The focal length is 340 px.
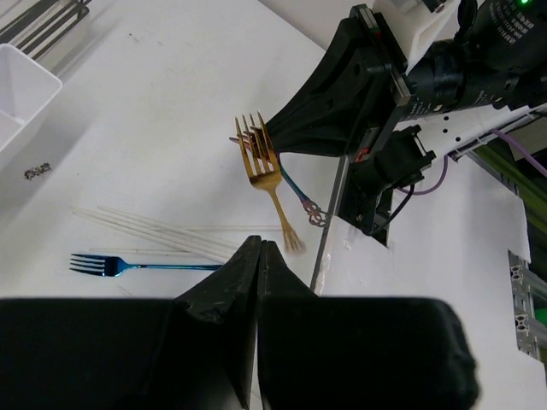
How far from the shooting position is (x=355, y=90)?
0.722 ft

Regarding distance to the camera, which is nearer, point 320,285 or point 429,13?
point 429,13

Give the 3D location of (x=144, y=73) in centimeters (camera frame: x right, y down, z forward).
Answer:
(-19.5, -20.4, 50.4)

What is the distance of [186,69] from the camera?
21.48 inches

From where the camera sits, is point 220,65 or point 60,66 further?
point 220,65

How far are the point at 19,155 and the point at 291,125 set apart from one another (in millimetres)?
329

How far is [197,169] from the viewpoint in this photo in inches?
19.21

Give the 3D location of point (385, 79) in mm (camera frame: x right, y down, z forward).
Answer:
(72, -83, 213)

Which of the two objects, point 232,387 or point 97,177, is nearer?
point 232,387

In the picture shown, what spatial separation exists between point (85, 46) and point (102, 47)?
23mm

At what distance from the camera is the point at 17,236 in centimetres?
35.4

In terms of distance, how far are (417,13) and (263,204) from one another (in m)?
0.363

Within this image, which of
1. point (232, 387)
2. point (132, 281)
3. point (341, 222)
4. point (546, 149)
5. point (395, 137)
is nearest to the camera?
point (232, 387)

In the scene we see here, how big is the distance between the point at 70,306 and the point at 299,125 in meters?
0.241

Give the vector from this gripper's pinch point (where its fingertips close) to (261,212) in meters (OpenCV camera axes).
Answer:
(-0.013, -0.010, 0.364)

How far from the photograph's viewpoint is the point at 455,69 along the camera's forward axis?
0.238 m

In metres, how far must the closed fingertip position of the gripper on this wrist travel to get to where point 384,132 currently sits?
0.156

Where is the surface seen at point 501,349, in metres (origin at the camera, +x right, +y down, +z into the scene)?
(0.457, 0.284, 0.666)

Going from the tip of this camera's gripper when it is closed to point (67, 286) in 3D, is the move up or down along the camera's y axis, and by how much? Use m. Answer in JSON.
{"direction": "down", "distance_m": 0.068}

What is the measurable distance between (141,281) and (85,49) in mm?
341

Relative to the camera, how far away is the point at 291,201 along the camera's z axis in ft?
1.805

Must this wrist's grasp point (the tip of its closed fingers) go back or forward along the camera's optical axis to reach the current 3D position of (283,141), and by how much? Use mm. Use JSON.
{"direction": "forward", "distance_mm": 130}

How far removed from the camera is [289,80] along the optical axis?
0.658 metres

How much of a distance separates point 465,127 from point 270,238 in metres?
0.323

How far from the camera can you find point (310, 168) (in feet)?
1.959

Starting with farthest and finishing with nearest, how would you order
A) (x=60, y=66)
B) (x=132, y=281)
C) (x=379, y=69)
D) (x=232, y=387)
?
(x=60, y=66), (x=132, y=281), (x=379, y=69), (x=232, y=387)

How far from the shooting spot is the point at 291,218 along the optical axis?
0.537 metres
